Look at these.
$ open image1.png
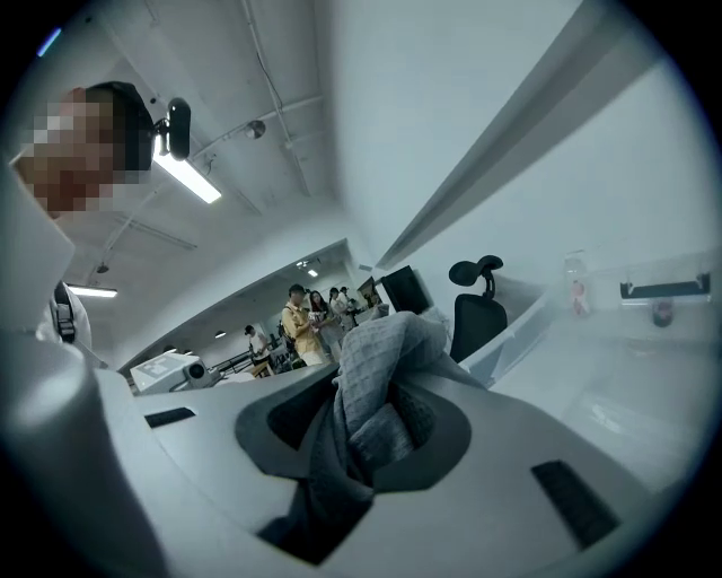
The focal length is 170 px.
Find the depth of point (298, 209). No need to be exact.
It's about 279 centimetres away.
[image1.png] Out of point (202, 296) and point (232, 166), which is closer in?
It looks like point (232, 166) is nearer.
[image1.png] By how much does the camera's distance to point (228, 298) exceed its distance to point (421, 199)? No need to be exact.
My estimate is 182 centimetres.
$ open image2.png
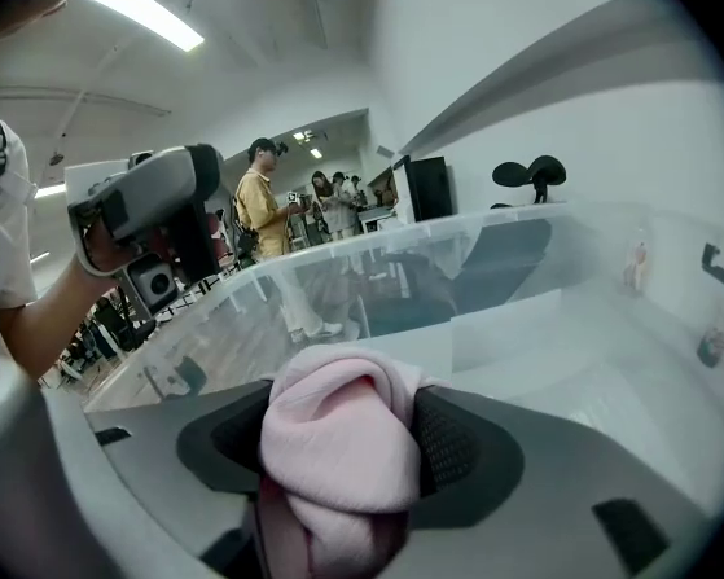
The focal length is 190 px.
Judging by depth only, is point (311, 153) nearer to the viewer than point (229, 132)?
nope
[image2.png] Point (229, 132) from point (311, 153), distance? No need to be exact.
They're about 227 centimetres apart.
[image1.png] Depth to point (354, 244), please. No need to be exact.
278 centimetres from the camera.
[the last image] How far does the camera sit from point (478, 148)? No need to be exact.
It's 96 centimetres away.
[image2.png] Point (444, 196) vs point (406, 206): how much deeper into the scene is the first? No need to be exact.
Something like 21 centimetres.
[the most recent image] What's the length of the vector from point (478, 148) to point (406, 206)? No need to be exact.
Roughly 59 centimetres in a straight line.
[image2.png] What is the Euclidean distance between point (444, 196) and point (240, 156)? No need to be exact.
Estimated: 271 centimetres.
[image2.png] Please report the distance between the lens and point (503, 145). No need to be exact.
Point (503, 145) sits about 76 centimetres away.
